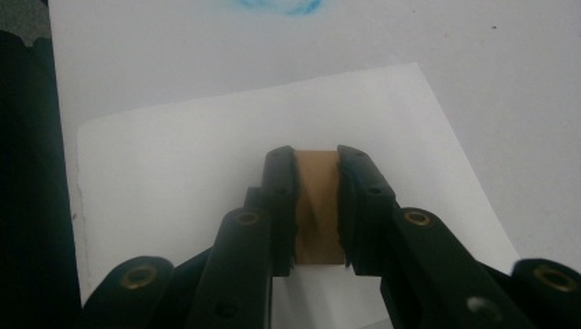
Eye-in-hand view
Can you tell me which is farther away, the spot at (526, 74) or the paper sheet at (206, 165)?
=> spot at (526, 74)
What depth would a depth sensor at the camera report for the brown block at (318, 206)? (Unit: inches) Digits only.
=> 3.7
I'm wondering how far the paper sheet at (206, 165) is from the spot at (439, 291). (Unit: inches) Digits only.
=> 3.5
which is deeper the spot at (74, 199) or the spot at (536, 18)
=> spot at (536, 18)
Which one is closer up, the spot at (237, 107) or the spot at (339, 181)?
=> spot at (339, 181)
The spot at (496, 173) is further than the spot at (439, 291) by how much? (Unit: inches) Digits only.
=> 3.0
